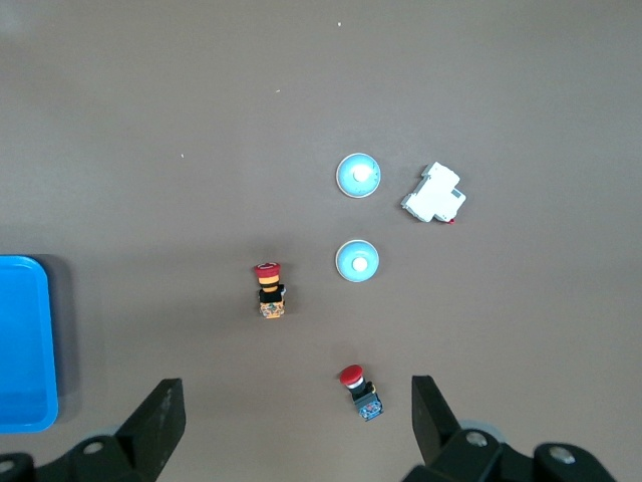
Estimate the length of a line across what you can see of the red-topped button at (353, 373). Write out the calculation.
Physical size ≈ 3.8 cm
Opposite edges: (340, 380), (362, 369)
Size in the image = √((362 - 340)² + (380 - 369)²) = 25 px
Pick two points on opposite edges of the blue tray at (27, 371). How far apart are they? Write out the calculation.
Physical size ≈ 25.6 cm
Opposite edges: (29, 258), (29, 431)
Size in the image = 431 - 258 = 173 px
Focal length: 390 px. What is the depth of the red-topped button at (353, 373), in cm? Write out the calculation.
Depth = focal length × physical size / size in the image = 390 × 3.8 / 25 = 59.3 cm
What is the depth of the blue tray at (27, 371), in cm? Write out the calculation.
Depth = focal length × physical size / size in the image = 390 × 25.6 / 173 = 57.7 cm
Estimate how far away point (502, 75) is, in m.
0.564
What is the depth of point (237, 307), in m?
0.589
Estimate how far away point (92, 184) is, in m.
0.562
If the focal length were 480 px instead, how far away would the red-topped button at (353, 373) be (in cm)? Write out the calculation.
Depth = focal length × physical size / size in the image = 480 × 3.8 / 25 = 73.0 cm
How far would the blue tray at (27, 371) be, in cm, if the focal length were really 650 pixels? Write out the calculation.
Depth = focal length × physical size / size in the image = 650 × 25.6 / 173 = 96.2 cm
